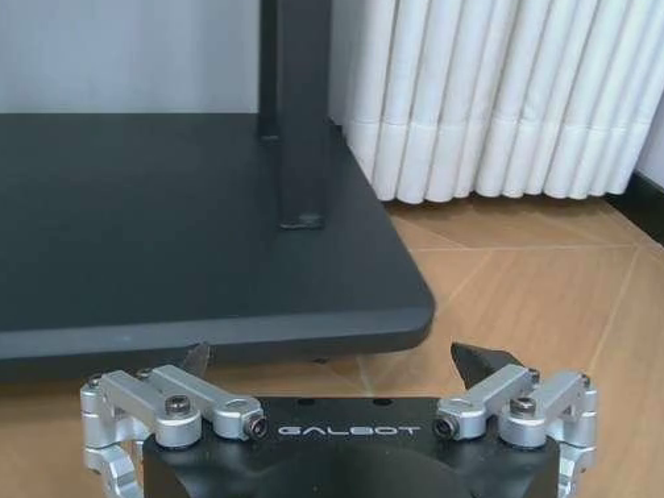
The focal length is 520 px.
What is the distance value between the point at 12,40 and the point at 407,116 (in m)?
0.502

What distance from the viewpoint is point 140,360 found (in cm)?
34.3

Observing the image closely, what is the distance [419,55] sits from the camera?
564mm

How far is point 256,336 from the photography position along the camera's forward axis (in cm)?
35.7

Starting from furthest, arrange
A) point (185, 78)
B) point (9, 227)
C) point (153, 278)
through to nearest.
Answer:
point (185, 78), point (9, 227), point (153, 278)

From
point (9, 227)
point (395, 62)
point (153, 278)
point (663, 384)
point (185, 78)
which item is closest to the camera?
point (153, 278)

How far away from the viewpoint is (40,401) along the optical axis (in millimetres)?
386

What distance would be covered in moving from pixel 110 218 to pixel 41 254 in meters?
0.069

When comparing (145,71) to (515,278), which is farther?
(145,71)

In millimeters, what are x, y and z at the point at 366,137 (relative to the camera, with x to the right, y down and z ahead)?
(41, -133, 613)

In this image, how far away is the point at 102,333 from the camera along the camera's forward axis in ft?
1.110

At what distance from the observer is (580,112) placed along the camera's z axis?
2.082 ft

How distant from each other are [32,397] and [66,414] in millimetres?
34

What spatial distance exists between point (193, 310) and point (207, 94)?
429mm

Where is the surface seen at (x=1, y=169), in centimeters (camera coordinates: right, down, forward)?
(-33.9, -8.2, 50.8)

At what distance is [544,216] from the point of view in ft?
2.357

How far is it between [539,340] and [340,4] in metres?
0.455

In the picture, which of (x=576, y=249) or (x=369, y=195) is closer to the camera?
(x=369, y=195)

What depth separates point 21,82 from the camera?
2.119ft

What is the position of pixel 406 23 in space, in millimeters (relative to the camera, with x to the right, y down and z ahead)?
(79, -240, 543)

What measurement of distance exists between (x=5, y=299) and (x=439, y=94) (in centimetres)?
47.2

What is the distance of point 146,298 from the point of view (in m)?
0.369

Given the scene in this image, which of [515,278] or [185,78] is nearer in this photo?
[515,278]
